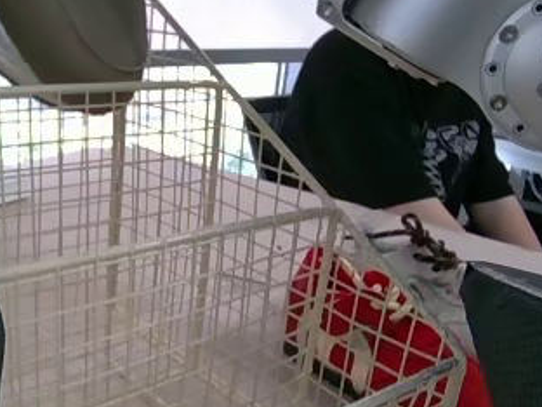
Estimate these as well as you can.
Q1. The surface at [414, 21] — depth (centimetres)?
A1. approx. 24.6 cm

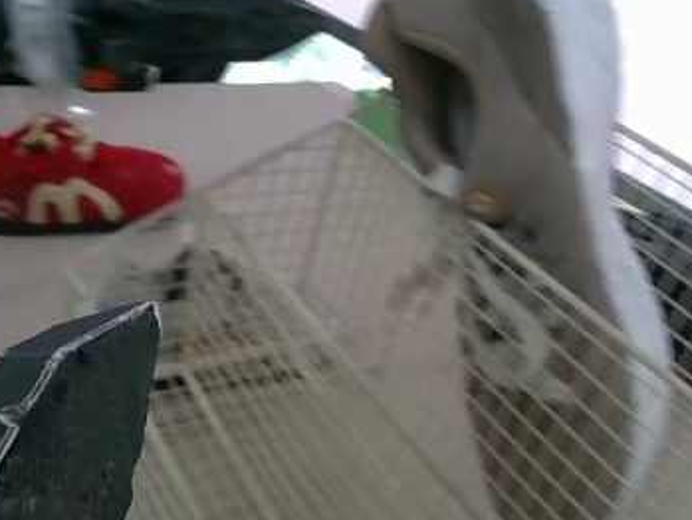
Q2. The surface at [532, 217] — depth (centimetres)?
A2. approx. 28.6 cm

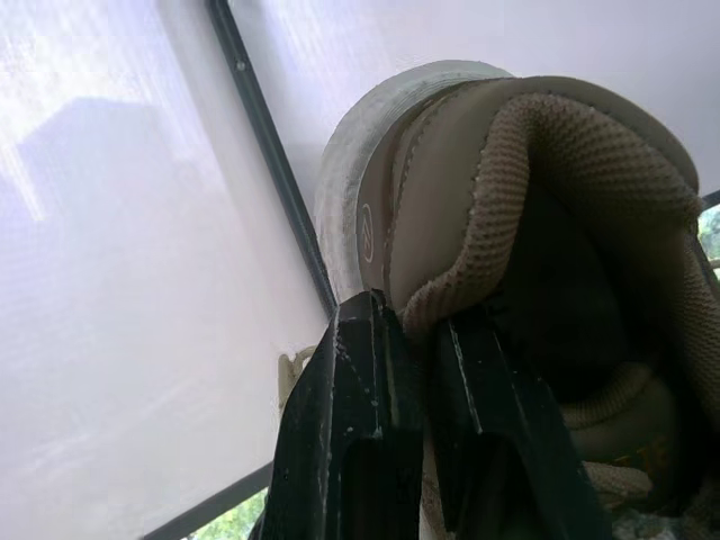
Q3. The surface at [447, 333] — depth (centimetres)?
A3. approx. 6.5 cm

